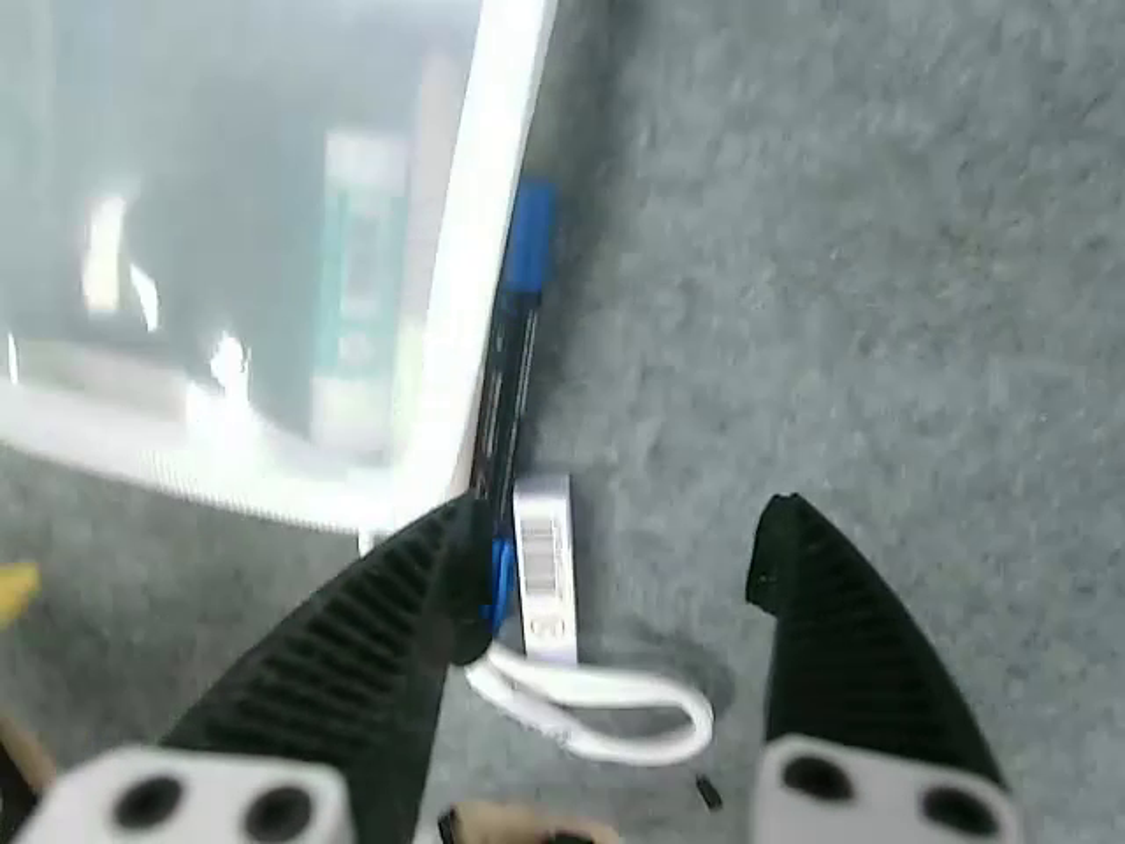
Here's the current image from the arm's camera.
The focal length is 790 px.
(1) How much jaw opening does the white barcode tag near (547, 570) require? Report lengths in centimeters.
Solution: 1.6 cm.
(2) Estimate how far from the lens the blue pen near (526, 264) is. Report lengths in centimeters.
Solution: 19.4 cm.
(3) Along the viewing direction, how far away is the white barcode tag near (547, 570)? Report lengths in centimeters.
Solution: 22.7 cm.
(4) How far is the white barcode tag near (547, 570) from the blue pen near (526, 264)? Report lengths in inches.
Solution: 3.4 in.
